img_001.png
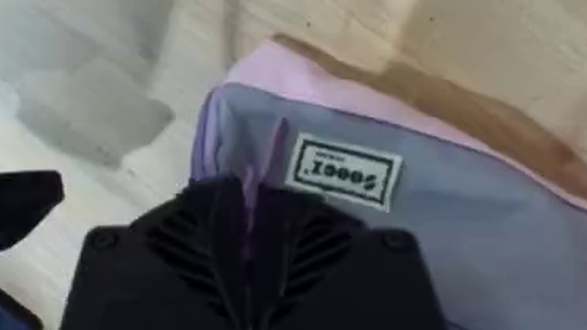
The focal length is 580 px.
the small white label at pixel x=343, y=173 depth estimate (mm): 207
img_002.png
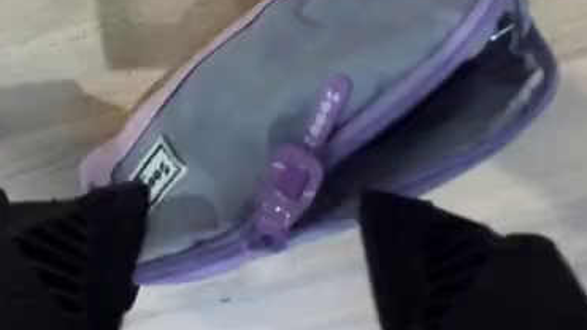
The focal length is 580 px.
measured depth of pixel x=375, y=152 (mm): 213
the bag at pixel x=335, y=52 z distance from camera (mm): 207
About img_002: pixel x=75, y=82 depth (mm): 283
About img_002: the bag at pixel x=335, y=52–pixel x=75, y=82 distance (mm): 146
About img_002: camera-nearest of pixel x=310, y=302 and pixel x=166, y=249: pixel x=166, y=249
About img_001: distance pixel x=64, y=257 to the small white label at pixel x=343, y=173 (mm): 213
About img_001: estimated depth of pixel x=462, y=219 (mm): 212
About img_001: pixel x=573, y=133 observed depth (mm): 234
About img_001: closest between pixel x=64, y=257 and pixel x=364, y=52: pixel x=364, y=52
